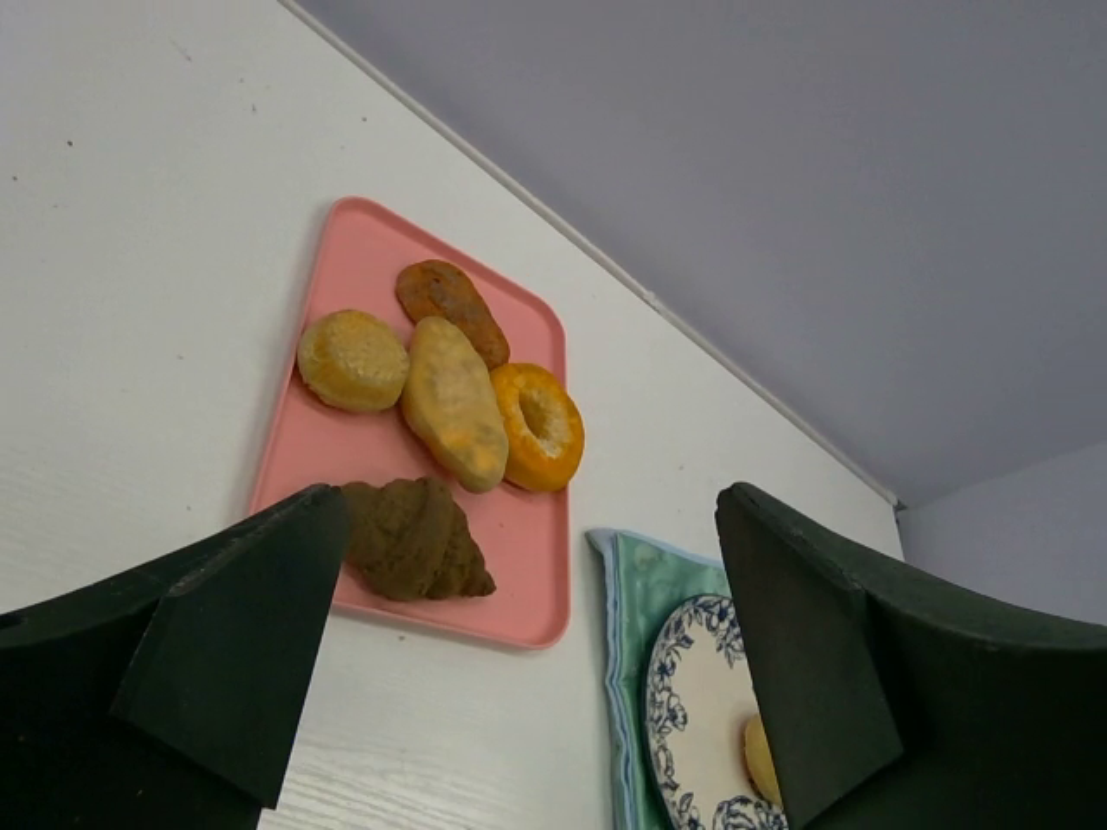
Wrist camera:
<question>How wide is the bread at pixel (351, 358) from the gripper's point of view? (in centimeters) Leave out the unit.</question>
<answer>6</answer>
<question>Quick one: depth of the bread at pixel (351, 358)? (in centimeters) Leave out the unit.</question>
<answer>39</answer>
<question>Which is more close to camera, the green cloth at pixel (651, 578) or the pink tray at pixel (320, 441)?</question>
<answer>pink tray</answer>
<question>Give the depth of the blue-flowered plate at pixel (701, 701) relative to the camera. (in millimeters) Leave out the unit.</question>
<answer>508</answer>
